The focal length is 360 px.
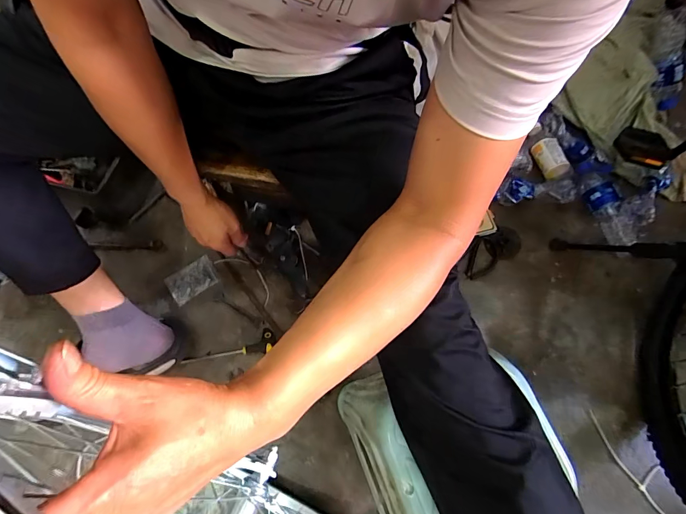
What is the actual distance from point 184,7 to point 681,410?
0.924 m

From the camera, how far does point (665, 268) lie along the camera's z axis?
2.284 feet

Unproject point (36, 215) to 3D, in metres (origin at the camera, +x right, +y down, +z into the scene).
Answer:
(-0.423, -0.058, 0.508)

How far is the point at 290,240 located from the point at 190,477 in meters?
0.556

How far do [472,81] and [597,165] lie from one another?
761 millimetres

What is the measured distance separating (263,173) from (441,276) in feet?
1.063

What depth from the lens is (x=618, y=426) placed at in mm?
674

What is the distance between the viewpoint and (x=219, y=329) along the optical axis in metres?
0.723

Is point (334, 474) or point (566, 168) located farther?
point (566, 168)

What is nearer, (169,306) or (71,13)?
(71,13)

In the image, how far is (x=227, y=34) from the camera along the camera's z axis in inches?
13.69

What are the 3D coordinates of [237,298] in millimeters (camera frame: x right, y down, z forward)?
(-211, 82, 737)

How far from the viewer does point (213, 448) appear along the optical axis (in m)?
0.229

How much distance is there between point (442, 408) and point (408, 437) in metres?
0.078

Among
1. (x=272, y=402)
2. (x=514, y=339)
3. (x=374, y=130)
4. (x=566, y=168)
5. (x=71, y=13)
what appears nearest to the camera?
(x=272, y=402)

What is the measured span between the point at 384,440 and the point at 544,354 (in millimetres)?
424

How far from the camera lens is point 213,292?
29.46 inches

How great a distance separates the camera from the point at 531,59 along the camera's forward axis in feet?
0.716

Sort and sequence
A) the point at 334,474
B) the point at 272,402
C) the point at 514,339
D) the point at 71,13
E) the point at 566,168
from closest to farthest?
the point at 272,402 < the point at 71,13 < the point at 334,474 < the point at 514,339 < the point at 566,168

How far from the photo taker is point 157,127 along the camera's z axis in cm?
40.4

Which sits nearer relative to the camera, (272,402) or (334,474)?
(272,402)

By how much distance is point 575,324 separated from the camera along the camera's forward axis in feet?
2.406

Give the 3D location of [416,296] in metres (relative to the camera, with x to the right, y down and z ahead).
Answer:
(0.062, 0.033, 0.306)
